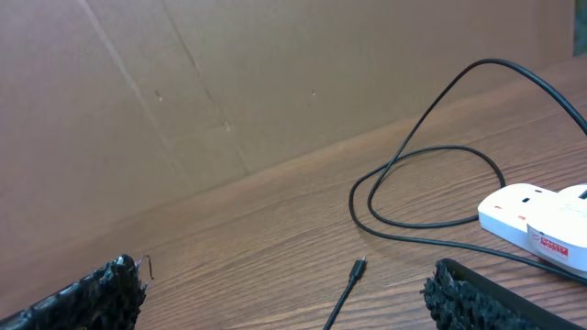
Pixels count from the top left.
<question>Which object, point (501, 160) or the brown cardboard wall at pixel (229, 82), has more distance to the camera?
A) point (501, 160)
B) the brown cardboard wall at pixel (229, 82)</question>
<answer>B</answer>
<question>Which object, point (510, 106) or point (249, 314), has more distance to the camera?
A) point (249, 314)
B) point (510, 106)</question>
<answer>B</answer>
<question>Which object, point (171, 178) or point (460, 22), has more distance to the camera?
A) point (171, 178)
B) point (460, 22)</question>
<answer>A</answer>
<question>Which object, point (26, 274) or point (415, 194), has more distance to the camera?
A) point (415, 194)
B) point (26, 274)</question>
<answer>B</answer>
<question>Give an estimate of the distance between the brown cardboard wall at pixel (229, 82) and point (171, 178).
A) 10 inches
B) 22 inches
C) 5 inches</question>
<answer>A</answer>
